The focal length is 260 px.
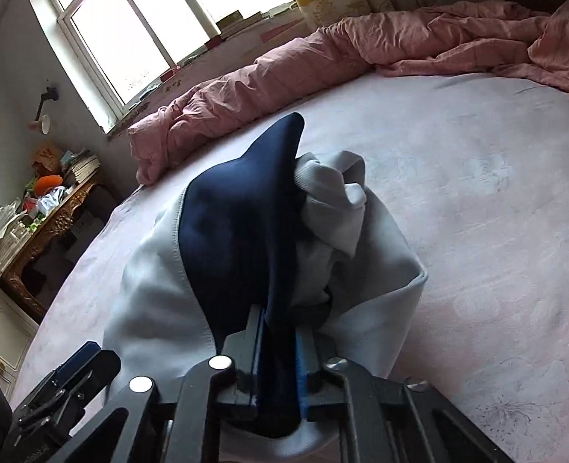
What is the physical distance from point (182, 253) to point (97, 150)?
1621 millimetres

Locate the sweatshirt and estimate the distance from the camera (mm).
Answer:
[239, 234], 115 mm

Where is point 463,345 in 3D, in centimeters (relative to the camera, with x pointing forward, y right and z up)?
(11.7, 10.6, -6.5)

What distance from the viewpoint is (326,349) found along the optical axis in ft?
0.262

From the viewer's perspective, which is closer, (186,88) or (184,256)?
(184,256)

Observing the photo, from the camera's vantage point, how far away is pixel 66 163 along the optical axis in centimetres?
109.2

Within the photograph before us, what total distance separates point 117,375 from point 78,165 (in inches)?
60.92

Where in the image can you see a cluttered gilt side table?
(41, 231)

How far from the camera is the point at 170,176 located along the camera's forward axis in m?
0.815

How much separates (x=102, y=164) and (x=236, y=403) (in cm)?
171.1

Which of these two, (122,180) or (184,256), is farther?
(122,180)

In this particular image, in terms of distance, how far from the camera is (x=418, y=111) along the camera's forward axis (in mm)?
366

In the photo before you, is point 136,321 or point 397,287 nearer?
point 397,287

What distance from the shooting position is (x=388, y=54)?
1.871ft

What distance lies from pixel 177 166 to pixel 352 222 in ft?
3.020

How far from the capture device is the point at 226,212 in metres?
0.122

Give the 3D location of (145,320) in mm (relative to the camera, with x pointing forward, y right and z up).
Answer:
(122, -75, -47)

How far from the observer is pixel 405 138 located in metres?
0.324

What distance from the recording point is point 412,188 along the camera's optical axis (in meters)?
0.245
